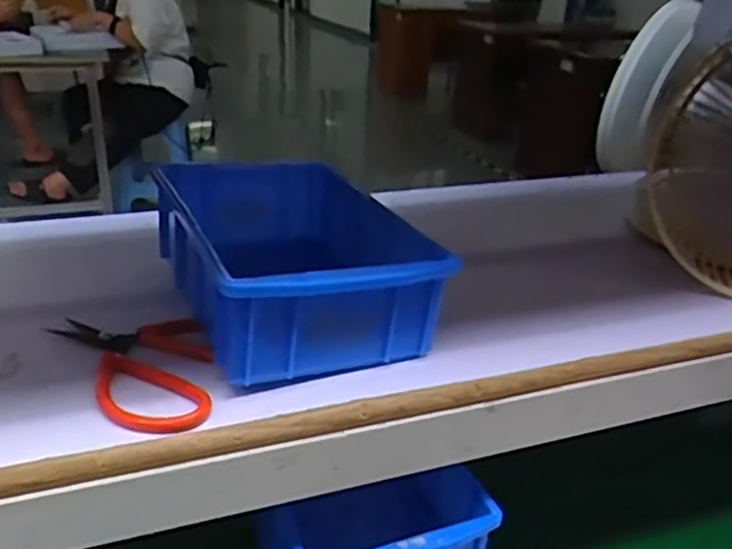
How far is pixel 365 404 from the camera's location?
36.5 cm

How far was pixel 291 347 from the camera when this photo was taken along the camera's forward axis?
1.157ft

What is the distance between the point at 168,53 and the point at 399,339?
102.20 inches

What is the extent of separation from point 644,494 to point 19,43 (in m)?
2.64

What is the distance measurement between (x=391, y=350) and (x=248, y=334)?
88mm

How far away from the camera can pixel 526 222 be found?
0.80 meters

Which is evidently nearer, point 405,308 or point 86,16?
point 405,308

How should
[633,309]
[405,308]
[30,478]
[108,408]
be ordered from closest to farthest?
[30,478]
[108,408]
[405,308]
[633,309]

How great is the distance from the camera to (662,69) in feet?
3.57

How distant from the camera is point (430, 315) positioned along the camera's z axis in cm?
38.8

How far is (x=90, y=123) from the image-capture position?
2.62m

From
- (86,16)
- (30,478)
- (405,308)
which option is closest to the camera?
(30,478)

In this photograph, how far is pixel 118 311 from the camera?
1.363 ft

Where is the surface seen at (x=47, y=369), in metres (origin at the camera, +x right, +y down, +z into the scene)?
(-0.170, 0.051, 0.368)

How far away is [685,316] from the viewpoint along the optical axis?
0.47m

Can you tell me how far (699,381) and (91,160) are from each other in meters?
2.59

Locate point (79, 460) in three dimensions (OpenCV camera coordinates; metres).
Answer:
(-0.131, 0.085, 0.314)

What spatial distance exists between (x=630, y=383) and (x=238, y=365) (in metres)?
0.24

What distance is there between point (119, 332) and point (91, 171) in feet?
8.27

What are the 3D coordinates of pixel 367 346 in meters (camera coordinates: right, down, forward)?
(0.001, 0.039, 0.378)

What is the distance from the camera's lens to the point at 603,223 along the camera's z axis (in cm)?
67.2

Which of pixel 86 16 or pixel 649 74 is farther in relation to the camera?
pixel 86 16

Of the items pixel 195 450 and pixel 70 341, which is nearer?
pixel 195 450
